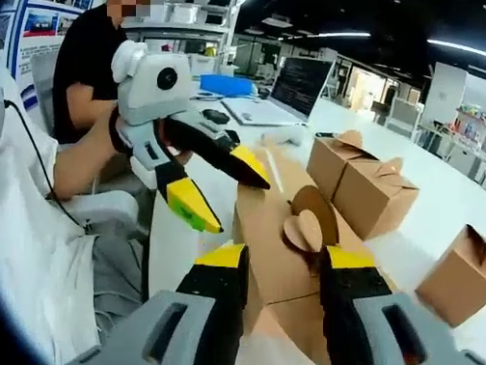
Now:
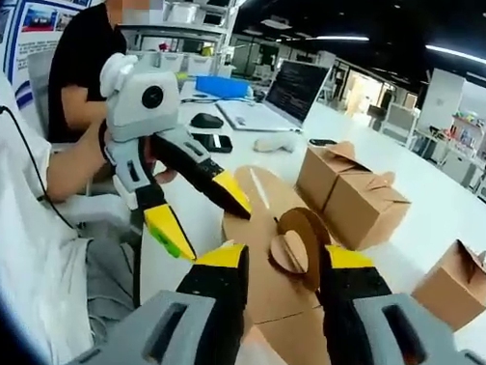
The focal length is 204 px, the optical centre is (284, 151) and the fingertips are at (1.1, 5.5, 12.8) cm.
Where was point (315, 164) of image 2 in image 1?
[323, 153]
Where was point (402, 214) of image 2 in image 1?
[411, 201]
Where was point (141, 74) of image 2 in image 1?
[154, 56]
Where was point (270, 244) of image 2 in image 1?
[283, 225]
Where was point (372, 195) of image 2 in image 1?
[381, 181]
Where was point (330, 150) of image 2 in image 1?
[337, 139]
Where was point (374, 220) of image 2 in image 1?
[384, 206]
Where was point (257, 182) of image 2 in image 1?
[272, 163]
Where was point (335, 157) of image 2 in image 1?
[342, 146]
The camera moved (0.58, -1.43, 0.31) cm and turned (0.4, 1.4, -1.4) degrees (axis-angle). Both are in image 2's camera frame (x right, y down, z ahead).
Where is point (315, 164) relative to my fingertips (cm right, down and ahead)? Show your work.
In image 1: (323, 153)
Lens distortion: small
Corrected for the turn = (323, 153) rotated by (-0.4, -1.4, 1.4) degrees = (318, 155)
Parallax in y = 155 - 164 = -9 px, too small to triangulate
Depth by eye ≈ 35.6 cm
Right of the camera ≈ 5.6 cm
Down from the camera ≈ 2.3 cm
Offset = (right, down, depth) - fingertips = (5.6, 2.3, 35.6) - (1.1, 5.5, 12.8) = (4.5, -3.2, 22.8) cm
Is that point where the fingertips would close? no
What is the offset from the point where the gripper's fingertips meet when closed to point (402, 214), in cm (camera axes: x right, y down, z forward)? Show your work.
In image 1: (411, 201)
Lens distortion: too large to triangulate
Depth by eye ≈ 27.5 cm
Right of the camera ≈ 18.9 cm
Down from the camera ≈ 10.1 cm
Offset = (right, down, depth) - fingertips = (18.9, 10.1, 27.5) - (1.1, 5.5, 12.8) = (17.8, 4.6, 14.7) cm
Is that point where the fingertips would close? no
